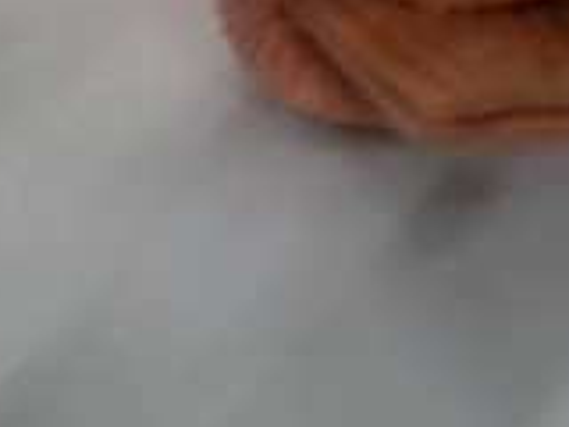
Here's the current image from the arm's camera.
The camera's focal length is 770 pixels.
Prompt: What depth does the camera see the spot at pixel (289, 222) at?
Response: 0.140 meters

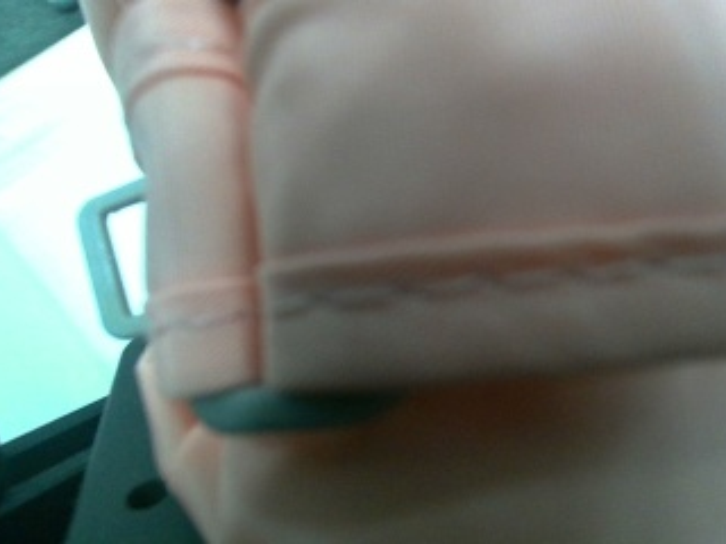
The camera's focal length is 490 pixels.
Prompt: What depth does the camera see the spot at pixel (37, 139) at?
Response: 0.316 meters

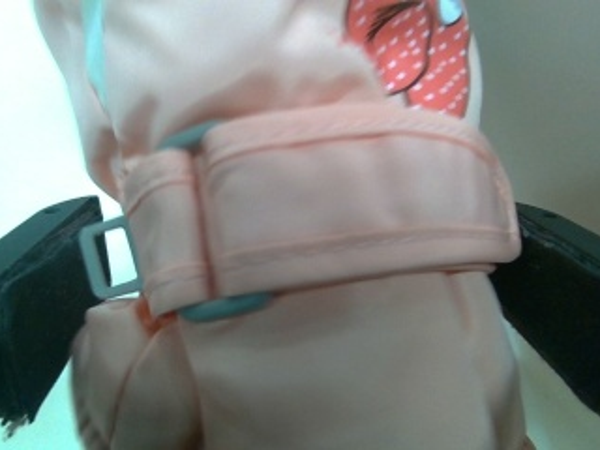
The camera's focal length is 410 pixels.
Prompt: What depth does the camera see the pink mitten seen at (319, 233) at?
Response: 0.056 meters

